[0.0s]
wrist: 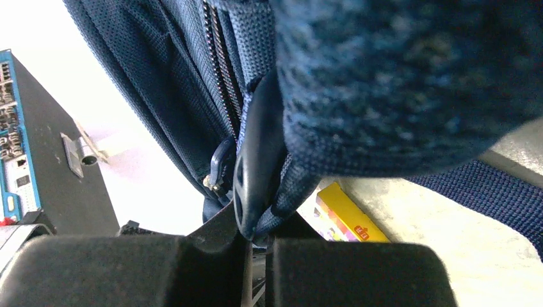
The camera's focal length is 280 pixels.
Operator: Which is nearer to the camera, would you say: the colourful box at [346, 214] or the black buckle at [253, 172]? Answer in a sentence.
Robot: The black buckle is nearer the lens.
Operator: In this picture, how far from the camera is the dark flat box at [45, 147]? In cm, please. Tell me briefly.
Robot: Roughly 47.7cm.
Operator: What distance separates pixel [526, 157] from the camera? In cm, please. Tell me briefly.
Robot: 9.4cm from the camera.
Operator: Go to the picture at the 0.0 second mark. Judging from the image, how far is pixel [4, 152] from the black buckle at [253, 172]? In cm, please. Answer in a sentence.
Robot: The distance is about 53.1cm.
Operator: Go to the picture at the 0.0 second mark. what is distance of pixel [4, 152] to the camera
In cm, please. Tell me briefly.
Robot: Roughly 41.7cm from the viewpoint.
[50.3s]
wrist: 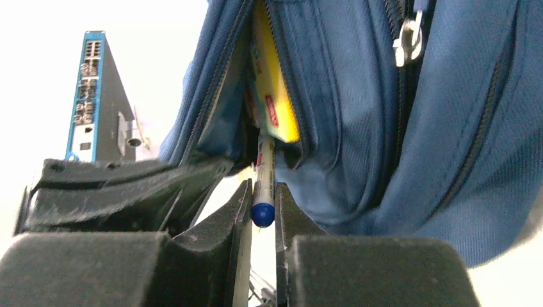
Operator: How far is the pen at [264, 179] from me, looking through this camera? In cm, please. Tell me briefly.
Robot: Around 13.9cm.
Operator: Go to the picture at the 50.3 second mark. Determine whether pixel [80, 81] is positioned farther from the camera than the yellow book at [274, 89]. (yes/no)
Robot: Yes
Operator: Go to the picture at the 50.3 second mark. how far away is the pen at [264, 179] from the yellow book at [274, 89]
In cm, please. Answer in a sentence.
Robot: I get 4.5cm.
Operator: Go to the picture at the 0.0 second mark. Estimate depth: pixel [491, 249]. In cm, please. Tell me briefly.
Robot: Roughly 12.2cm.
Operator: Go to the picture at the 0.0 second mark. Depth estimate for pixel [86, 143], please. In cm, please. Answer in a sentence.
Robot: I'd say 57.8cm.
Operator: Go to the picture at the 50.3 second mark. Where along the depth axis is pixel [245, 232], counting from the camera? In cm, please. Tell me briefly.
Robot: About 9.8cm from the camera.
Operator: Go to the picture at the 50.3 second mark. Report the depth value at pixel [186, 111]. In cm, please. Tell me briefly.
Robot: Looks like 13.2cm.
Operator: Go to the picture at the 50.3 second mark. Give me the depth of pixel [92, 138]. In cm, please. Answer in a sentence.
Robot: Its depth is about 46.3cm.
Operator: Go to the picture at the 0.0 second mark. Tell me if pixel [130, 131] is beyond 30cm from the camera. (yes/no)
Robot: Yes
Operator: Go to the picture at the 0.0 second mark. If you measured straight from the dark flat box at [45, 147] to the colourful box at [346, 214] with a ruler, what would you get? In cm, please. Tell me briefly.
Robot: Close to 53.4cm.
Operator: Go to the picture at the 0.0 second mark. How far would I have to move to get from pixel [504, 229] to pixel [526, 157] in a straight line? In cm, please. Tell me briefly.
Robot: Close to 3.5cm.
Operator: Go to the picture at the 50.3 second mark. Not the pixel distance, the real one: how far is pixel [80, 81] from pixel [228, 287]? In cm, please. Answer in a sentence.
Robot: It comes to 62.4cm.
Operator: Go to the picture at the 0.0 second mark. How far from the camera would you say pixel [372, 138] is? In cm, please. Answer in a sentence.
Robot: Its depth is about 5.5cm.
